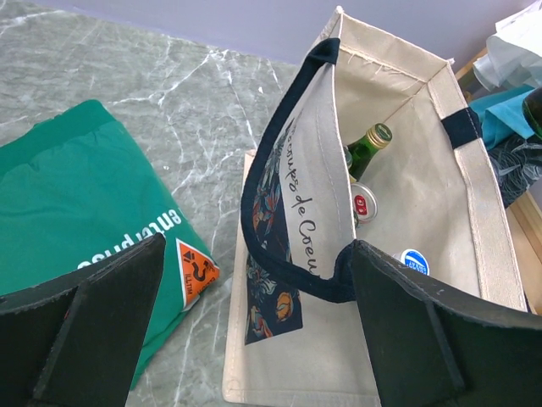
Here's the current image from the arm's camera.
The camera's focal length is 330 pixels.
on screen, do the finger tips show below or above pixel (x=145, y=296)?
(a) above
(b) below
(a)
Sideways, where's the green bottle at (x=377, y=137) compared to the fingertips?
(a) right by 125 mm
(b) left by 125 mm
(a)
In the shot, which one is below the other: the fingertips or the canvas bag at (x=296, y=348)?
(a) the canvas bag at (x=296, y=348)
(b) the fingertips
(a)
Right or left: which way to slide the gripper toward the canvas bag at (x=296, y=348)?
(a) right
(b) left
(a)
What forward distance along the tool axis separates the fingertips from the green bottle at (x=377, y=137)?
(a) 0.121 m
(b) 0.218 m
(b)
